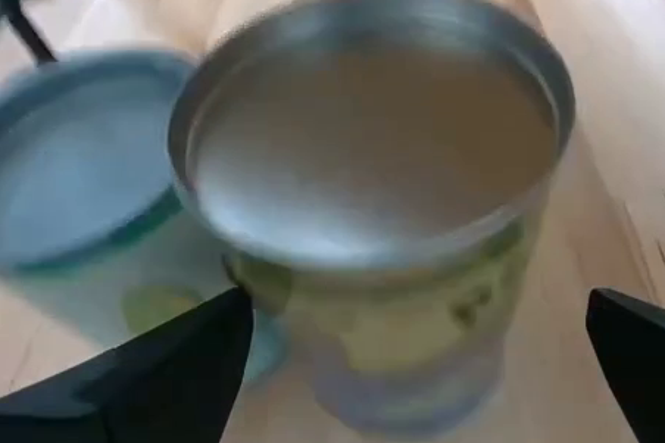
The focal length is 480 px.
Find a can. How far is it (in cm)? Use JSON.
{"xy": [50, 206], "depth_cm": 9.9}
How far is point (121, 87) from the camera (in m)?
0.118
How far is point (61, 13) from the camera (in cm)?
31.3
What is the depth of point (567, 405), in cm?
13.9
